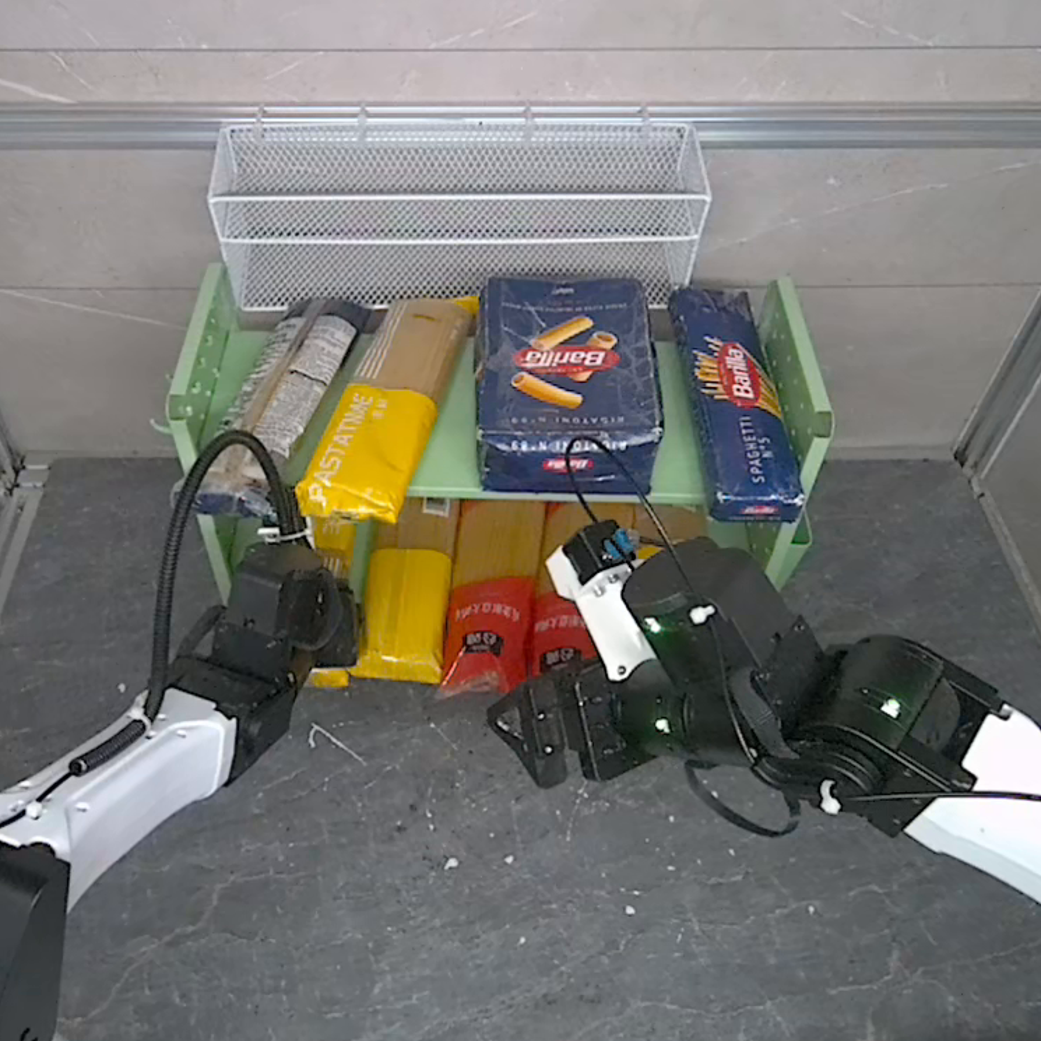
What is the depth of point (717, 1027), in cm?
82.5
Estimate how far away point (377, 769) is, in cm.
97.1
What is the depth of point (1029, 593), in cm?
117.2
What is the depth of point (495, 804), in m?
0.950
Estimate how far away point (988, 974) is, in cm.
85.3
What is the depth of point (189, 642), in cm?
70.7
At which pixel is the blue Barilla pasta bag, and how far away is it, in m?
(566, 372), 0.827 m
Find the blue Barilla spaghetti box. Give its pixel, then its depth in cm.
(739, 410), 83.2 cm
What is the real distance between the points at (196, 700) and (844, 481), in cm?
87.2
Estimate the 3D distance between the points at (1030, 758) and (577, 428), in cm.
40.4
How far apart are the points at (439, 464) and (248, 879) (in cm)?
40.4
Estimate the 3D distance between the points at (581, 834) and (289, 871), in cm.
26.7
